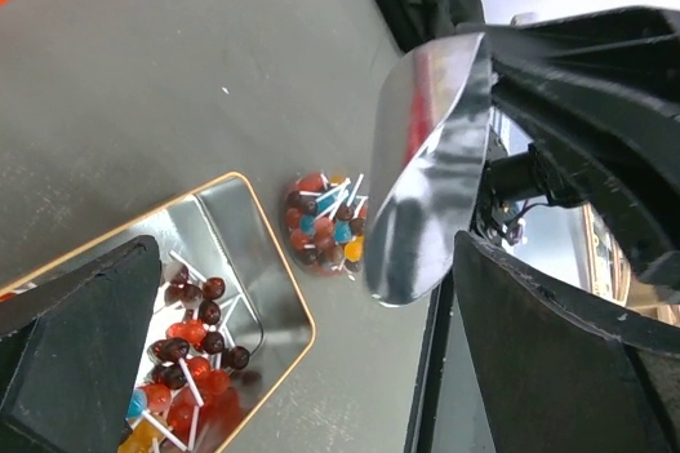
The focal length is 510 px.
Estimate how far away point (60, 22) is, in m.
0.288
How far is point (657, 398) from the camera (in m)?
0.061
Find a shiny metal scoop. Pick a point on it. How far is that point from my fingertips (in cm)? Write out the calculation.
Where the fingertips would meet: pixel (304, 246), depth ≈ 14.9 cm
Shiny metal scoop: pixel (432, 106), depth ≈ 14.8 cm
Ahead = object depth − fingertip depth = 14.8 − 14.9 = -0.1 cm
Right of the fingertips ≈ 3.8 cm
Down from the fingertips ≈ -4.1 cm
Distance = √(ahead² + right² + down²) = √((-0.1)² + 3.8² + (-4.1)²) = 5.6 cm
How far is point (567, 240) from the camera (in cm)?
90.6
